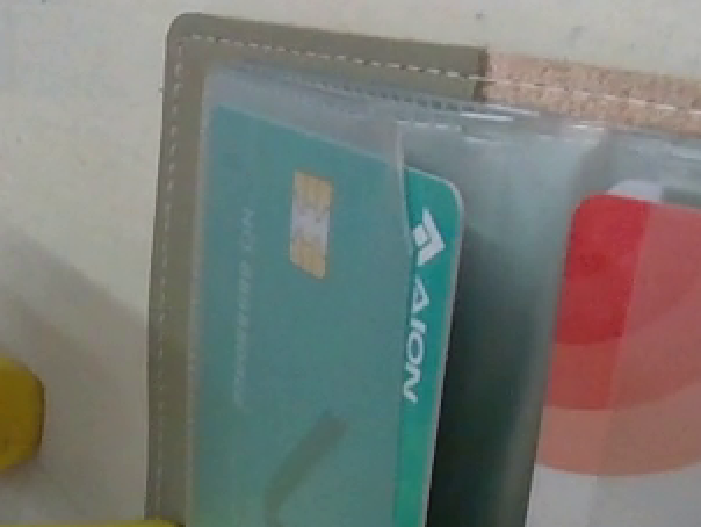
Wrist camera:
> In terms of distance from the camera, does the teal card near 300,405 exceed point 159,470? Format: JSON
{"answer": false}
> Which one is deeper in the image, point 333,59 or point 449,247? Format: JSON
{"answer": "point 333,59"}
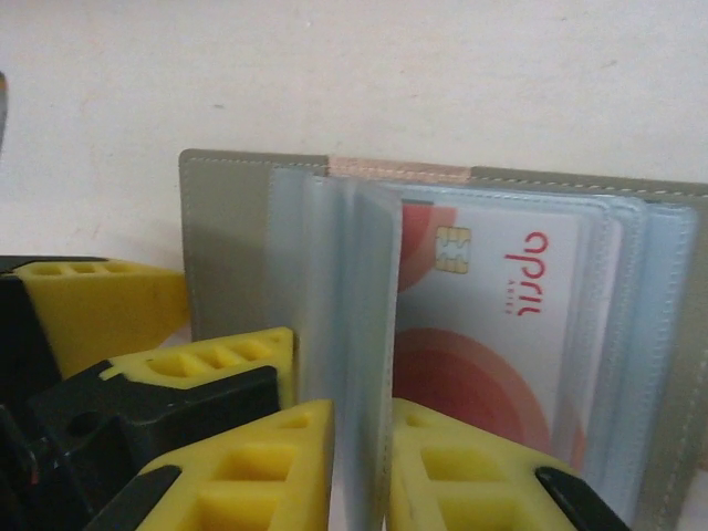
> Which one is deeper in the image, the white credit card near 487,321 or point 170,96? Format: JSON
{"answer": "point 170,96"}
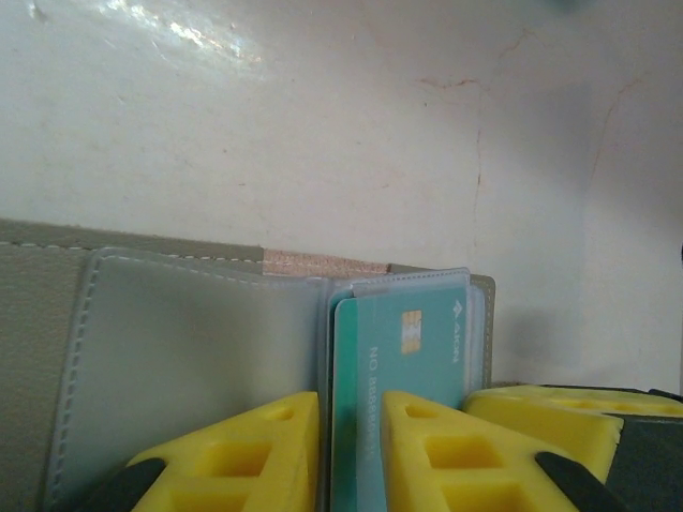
> Which one is deeper in the image, the teal credit card near 411,364 or the card holder near 180,352? Format: JSON
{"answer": "teal credit card"}
